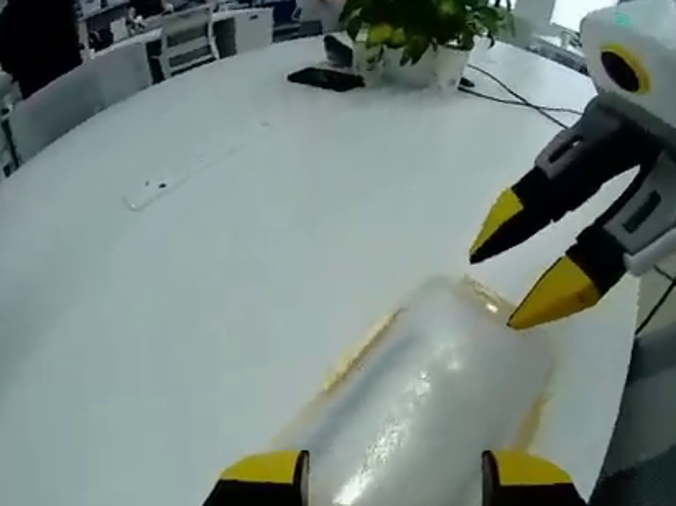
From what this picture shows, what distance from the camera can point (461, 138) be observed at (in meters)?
0.532

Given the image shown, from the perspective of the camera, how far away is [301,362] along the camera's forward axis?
0.260 meters

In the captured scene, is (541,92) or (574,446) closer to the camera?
(574,446)

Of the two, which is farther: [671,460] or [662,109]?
[671,460]

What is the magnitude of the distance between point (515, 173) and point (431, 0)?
0.415 m

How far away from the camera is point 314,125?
54.9 cm

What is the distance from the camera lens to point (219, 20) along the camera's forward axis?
8.722ft

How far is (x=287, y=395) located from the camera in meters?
0.241

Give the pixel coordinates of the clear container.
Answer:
(428,419)

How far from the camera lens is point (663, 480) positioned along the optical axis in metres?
0.133

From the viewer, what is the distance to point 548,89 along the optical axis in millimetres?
863

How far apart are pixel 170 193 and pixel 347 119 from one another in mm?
312

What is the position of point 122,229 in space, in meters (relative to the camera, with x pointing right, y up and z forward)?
(-0.276, 0.037, 0.381)

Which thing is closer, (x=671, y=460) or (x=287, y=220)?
(x=671, y=460)

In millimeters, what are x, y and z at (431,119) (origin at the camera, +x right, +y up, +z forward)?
(159, 245, 580)

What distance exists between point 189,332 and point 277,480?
226 millimetres

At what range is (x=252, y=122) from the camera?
1.869 feet

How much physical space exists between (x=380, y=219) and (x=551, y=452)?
284 mm
